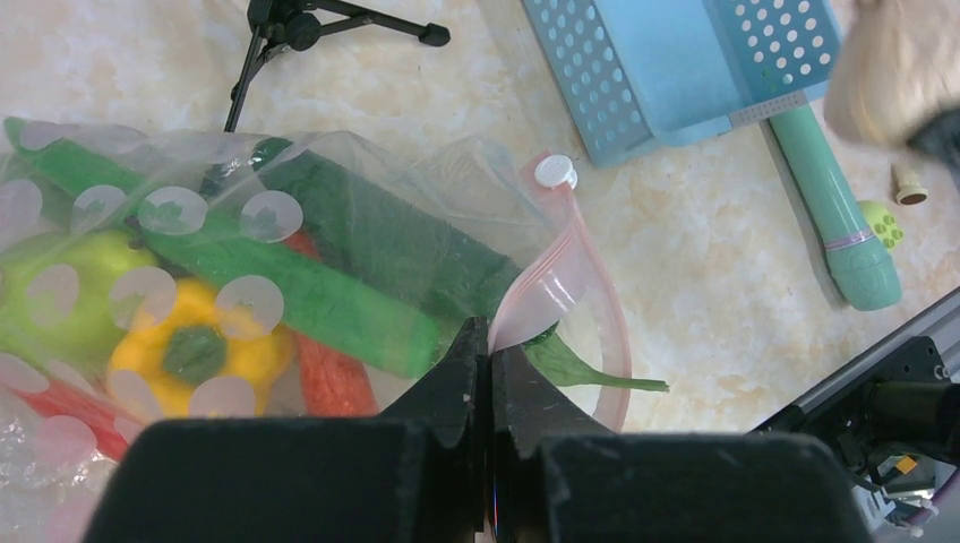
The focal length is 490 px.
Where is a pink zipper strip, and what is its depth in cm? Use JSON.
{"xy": [566, 272], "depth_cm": 13.7}
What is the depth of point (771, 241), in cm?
43.7
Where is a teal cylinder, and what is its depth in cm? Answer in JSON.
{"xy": [838, 215], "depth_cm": 42.7}
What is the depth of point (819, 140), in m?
0.428
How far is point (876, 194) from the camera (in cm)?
49.0
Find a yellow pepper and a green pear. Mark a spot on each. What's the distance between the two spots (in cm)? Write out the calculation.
Yellow pepper: at (198, 345), depth: about 19.5 cm
Green pear: at (51, 306), depth: about 19.6 cm
Gap across the image: about 6.3 cm
Depth gap = 19.6 - 19.5 = 0.1 cm
Straight-line distance = sqrt(gap across the image^2 + depth gap^2) = sqrt(6.3^2 + 0.1^2) = 6.3 cm
